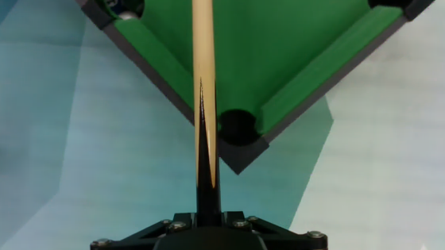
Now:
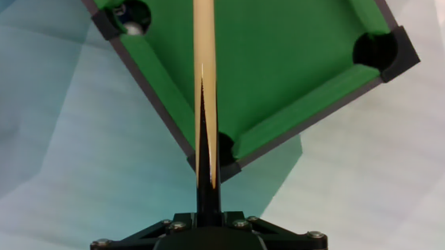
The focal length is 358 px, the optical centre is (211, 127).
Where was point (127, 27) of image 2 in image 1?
[122, 16]
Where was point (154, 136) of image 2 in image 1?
[170, 131]
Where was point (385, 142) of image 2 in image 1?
[422, 94]
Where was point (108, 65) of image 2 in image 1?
[110, 64]
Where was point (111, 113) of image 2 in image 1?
[122, 113]
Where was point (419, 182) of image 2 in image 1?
out of view
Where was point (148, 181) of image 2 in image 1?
[172, 179]
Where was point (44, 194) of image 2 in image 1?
[66, 211]
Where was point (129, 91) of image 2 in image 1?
[137, 87]
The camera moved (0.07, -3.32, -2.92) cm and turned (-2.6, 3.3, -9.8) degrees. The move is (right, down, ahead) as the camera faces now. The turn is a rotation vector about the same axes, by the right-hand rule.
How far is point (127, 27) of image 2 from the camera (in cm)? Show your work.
Match in image 1: (122, 16)
Lens distortion: small
With the camera's turn undone = (122, 16) rotated by (2.6, -3.3, 9.8) degrees = (121, -20)
Shift in y = -20 − 27 = -47 px
Pixels from centre = -20 − 127 = -147 px
Depth = (focal length × move down − pixels from centre × move ahead) ÷ shift = (358 × (-3.32) − (-147) × (-2.92)) ÷ (-47) = (-1188.56 − 429.24) ÷ (-47) = -1617.8 ÷ (-47) = 34.4 cm
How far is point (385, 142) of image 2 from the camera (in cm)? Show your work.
Match in image 1: (422, 94)
Lens distortion: small
With the camera's turn undone = (422, 94) rotated by (2.6, -3.3, 9.8) degrees = (400, 113)
Shift in y = 113 − 142 = -29 px
Pixels from centre = 113 − 127 = -14 px
Depth = (focal length × move down − pixels from centre × move ahead) ÷ shift = (358 × (-3.32) − (-14) × (-2.92)) ÷ (-29) = (-1188.56 − 40.88) ÷ (-29) = -1229.44 ÷ (-29) = 42.4 cm
